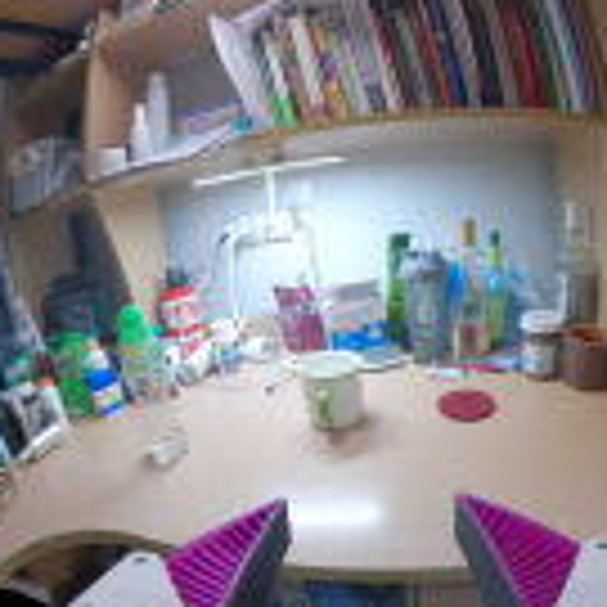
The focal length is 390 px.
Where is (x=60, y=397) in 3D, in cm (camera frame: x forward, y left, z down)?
(69.8, 52.7, 17.7)

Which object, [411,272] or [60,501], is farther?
[411,272]

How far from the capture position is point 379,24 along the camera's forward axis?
556 millimetres

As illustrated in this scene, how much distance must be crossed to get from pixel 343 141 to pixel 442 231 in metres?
0.378

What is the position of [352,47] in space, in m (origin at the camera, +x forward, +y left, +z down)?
(0.584, -0.065, -0.458)

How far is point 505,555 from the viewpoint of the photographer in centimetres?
8.8

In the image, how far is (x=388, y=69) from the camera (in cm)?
57.6

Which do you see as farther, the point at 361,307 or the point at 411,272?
the point at 361,307

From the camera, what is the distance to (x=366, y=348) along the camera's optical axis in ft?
2.654

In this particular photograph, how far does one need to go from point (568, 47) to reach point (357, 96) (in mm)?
388

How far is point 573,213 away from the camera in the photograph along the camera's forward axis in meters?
0.587

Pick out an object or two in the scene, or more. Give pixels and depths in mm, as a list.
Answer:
- green bottle (137,334): 491 mm
- pale green mug (330,388): 539 mm
- light wooden desk (361,478): 440 mm
- round red coaster (465,406): 550 mm

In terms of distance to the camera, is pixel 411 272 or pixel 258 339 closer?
pixel 411 272

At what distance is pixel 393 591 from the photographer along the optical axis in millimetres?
934

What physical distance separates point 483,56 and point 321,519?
714mm

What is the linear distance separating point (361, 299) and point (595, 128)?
1.869 ft

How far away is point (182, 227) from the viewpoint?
111.2 centimetres

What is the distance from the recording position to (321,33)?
580 mm
